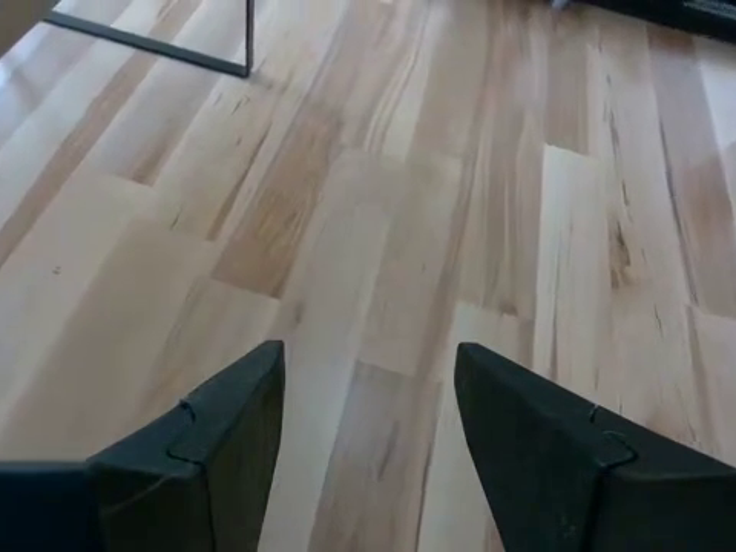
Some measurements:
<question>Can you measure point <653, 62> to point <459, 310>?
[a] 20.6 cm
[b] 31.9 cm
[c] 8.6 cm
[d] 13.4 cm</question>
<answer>b</answer>
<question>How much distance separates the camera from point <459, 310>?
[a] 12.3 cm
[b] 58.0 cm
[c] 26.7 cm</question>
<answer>c</answer>
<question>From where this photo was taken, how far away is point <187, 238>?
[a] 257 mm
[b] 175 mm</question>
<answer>a</answer>
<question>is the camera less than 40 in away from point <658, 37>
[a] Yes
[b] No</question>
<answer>a</answer>
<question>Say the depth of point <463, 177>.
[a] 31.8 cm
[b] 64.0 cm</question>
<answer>a</answer>
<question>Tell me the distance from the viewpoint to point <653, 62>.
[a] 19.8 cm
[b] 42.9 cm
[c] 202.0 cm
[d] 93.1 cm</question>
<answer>b</answer>
